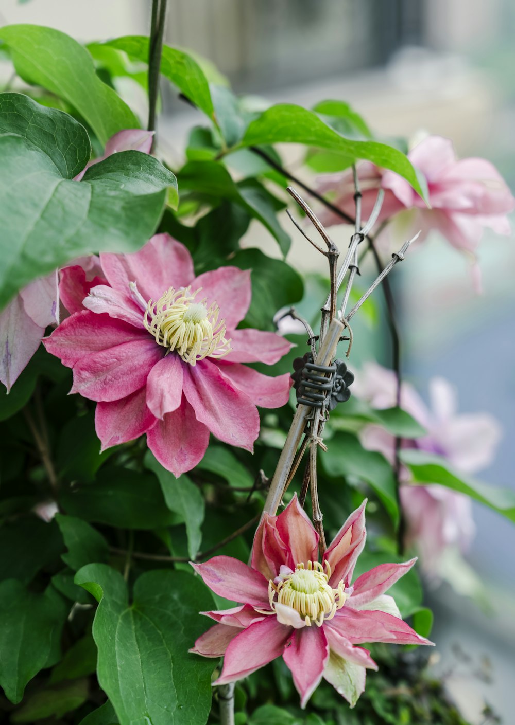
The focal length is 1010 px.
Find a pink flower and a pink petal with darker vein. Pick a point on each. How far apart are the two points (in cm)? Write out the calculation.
Pink flower: at (168, 354), depth ≈ 44.7 cm
Pink petal with darker vein: at (89, 336), depth ≈ 43.0 cm
Gap across the image ≈ 3.3 cm
Depth gap = 44.7 − 43.0 = 1.7 cm
Distance = √(gap across the image² + depth gap²) = √(3.3² + 1.7²) = 3.7 cm
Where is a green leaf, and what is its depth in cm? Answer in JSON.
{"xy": [323, 139], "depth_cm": 51.9}
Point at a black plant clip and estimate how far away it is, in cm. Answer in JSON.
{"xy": [321, 383], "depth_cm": 41.5}
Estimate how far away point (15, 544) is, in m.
0.535
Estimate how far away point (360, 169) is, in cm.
56.8
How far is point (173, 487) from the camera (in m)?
0.498
